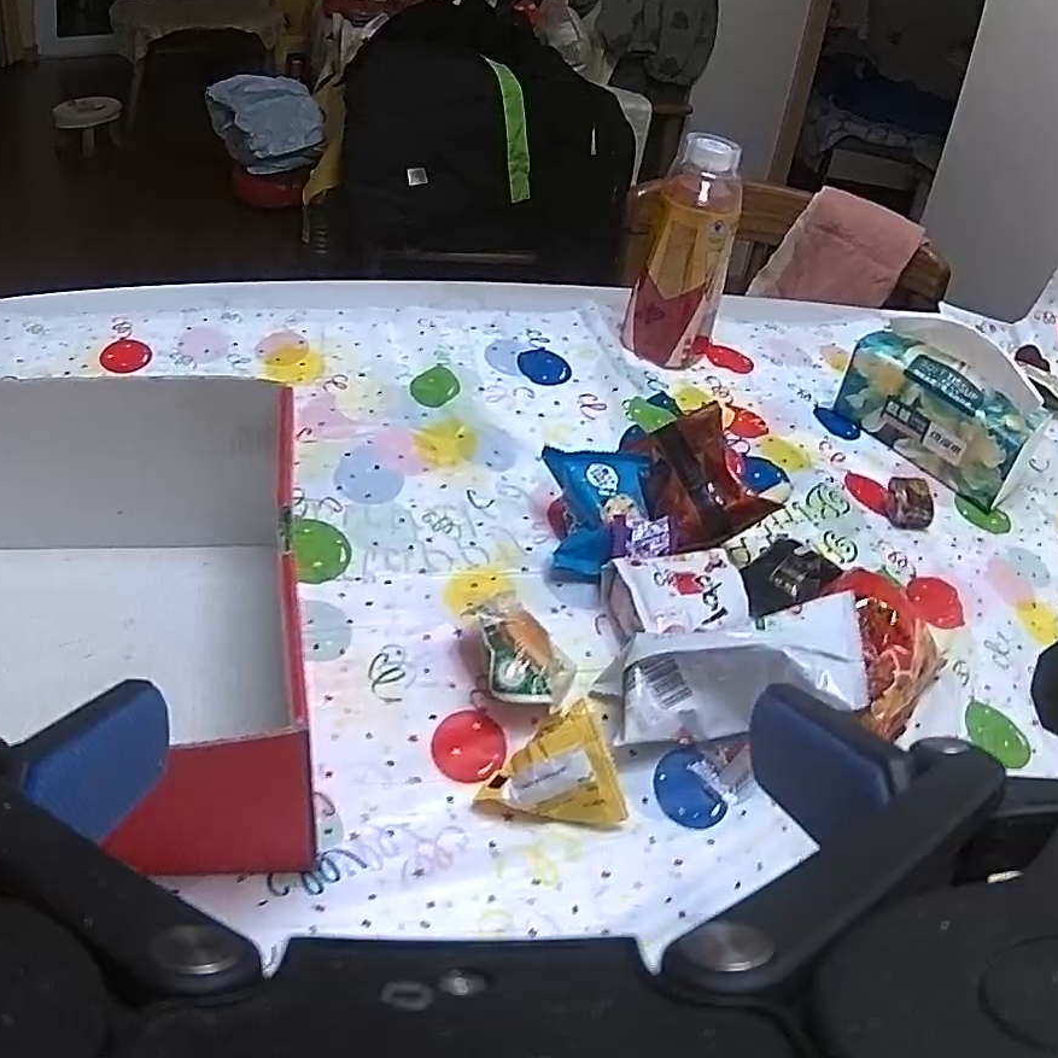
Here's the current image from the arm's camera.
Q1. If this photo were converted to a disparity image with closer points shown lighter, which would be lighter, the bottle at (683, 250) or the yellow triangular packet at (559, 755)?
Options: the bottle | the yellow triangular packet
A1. the yellow triangular packet

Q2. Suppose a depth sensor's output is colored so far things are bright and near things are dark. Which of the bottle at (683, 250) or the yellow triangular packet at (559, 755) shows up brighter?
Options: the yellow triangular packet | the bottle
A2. the bottle

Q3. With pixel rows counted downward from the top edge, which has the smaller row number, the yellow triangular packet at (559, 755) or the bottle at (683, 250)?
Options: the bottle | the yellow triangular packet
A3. the bottle

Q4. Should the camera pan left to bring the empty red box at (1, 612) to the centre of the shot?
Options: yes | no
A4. yes

